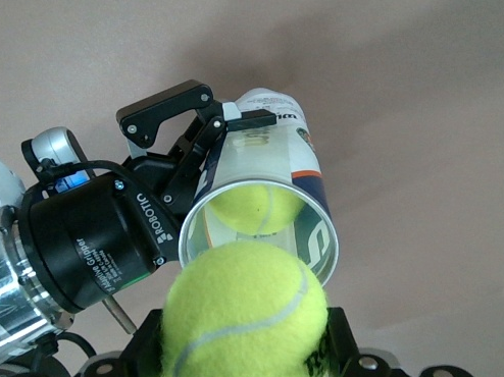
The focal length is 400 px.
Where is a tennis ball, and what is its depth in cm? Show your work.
Location: (244, 322)
Opposite edges: (162, 332), (323, 332)
Span in pixels = 323 - 162 = 161 px
Physical span ~ 5.5 cm
Distance = focal length * physical span / span in pixels = 400 * 5.5 / 161 = 13.7 cm
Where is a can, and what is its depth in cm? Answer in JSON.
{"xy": [273, 156], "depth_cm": 20.9}
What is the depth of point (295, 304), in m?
0.130
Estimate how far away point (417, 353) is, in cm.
55.7
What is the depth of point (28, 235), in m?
0.219
